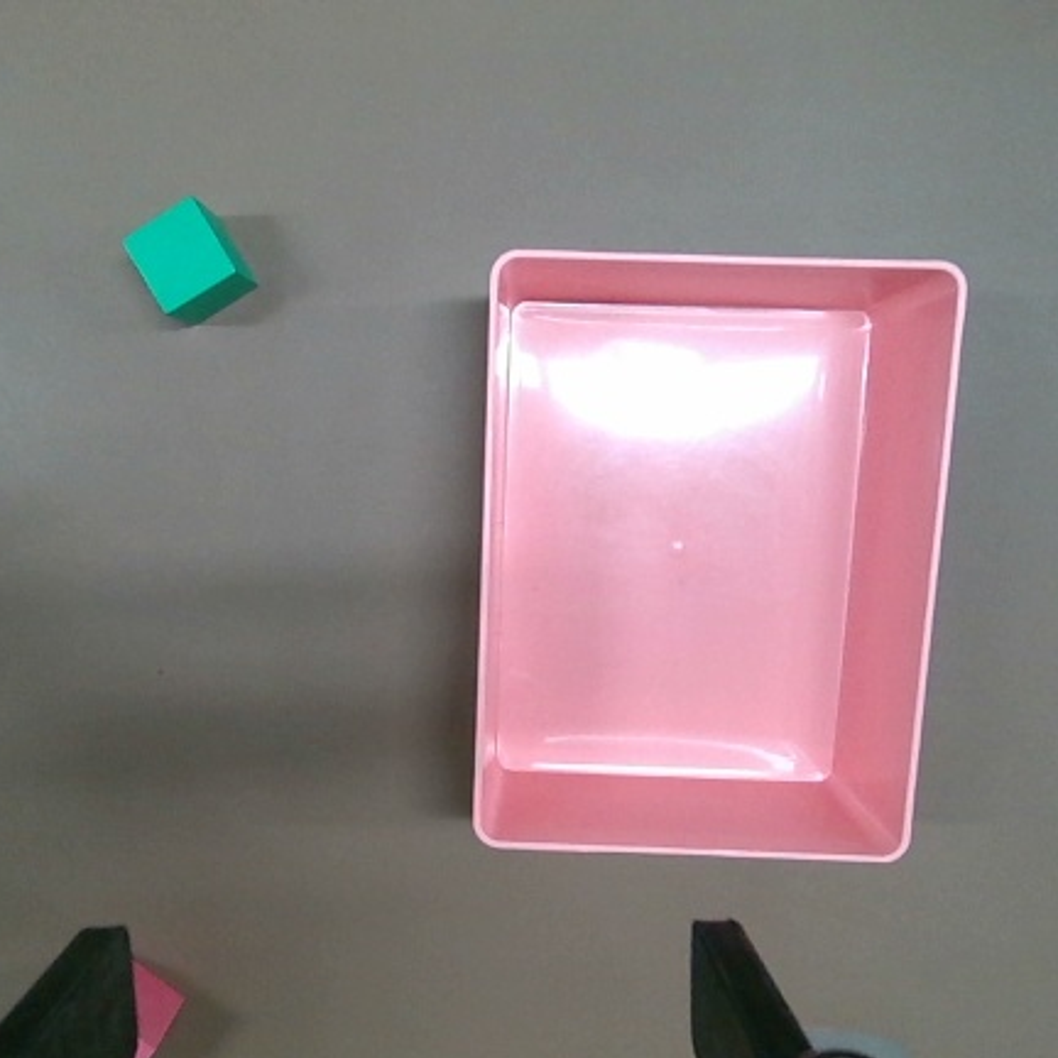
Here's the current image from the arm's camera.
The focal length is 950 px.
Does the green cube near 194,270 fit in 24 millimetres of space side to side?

no

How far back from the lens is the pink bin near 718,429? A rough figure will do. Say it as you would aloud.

five hundred eighty-nine millimetres

